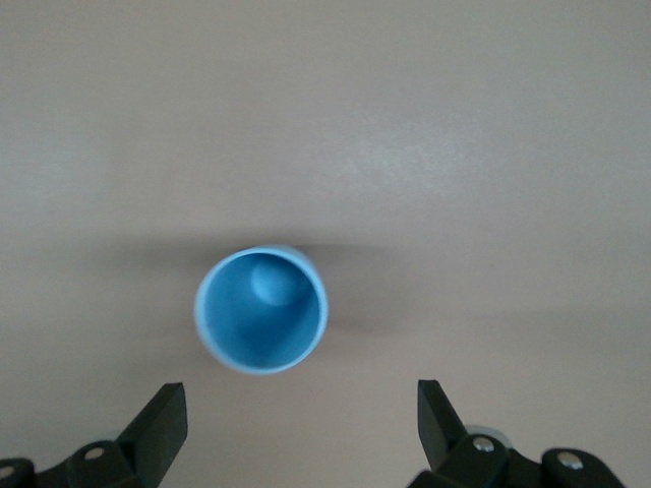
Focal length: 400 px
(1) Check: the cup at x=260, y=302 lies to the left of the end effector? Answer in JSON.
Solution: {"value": true}
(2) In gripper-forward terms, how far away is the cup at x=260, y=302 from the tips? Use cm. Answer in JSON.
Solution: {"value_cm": 16.9}
